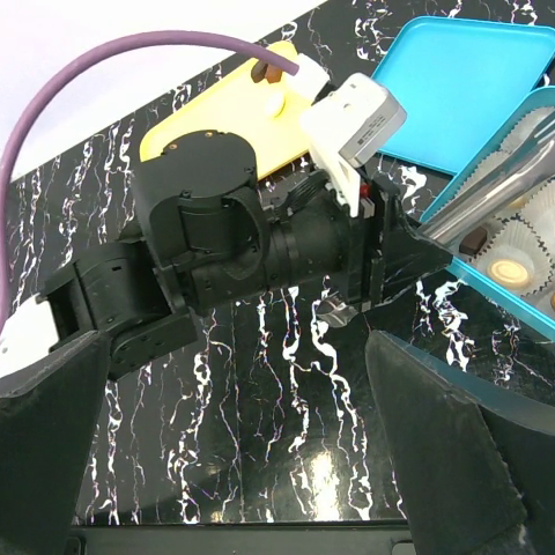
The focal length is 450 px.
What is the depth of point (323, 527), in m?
0.46
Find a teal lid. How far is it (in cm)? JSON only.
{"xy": [459, 74], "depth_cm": 52.9}
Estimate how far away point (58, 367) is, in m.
0.11
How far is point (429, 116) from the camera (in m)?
0.53
